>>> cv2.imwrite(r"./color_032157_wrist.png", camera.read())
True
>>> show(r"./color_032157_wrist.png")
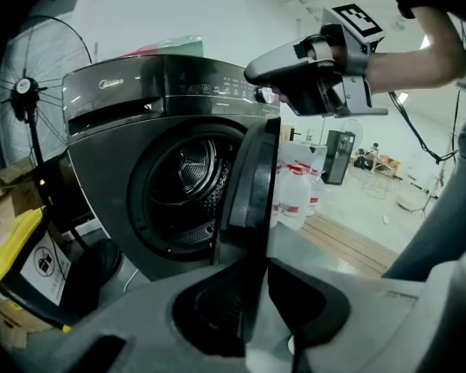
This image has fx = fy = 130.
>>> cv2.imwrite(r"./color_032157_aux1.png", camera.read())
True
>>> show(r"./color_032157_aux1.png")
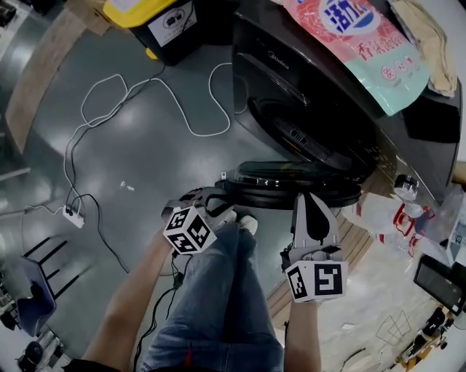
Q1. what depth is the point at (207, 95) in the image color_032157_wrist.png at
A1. It's 0.268 m away.

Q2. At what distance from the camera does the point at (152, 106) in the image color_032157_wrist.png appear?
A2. Maybe 0.219 m.

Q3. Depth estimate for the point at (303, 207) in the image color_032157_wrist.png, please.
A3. Roughly 0.874 m from the viewpoint.

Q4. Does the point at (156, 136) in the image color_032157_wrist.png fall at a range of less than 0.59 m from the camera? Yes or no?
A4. Yes.

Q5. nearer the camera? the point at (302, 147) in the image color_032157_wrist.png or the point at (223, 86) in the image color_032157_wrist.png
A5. Closer: the point at (223, 86) in the image color_032157_wrist.png

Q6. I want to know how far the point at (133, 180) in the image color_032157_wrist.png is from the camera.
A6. The point at (133, 180) in the image color_032157_wrist.png sits about 0.253 m away.

